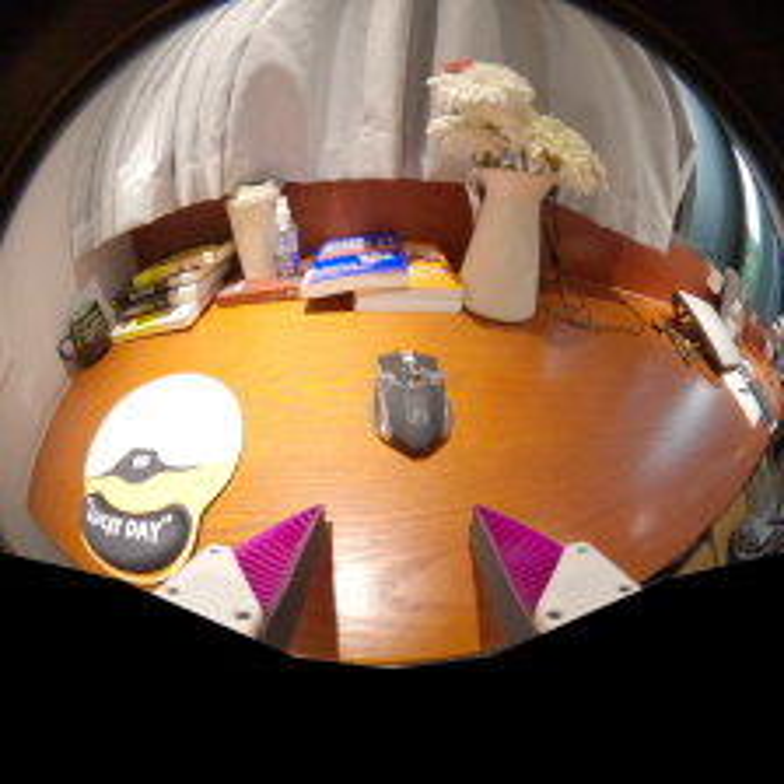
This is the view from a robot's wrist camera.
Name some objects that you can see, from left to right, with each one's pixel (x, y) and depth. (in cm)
- yellow book: [169, 320], 37.7 cm
- yellow book: [201, 257], 38.6 cm
- white paper cup: [253, 208], 36.4 cm
- red book: [271, 288], 42.9 cm
- clear spray bottle: [285, 239], 39.4 cm
- blue book: [372, 260], 41.5 cm
- black computer mouse: [411, 407], 24.1 cm
- yellow book: [432, 278], 42.3 cm
- white pitcher vase: [498, 278], 37.5 cm

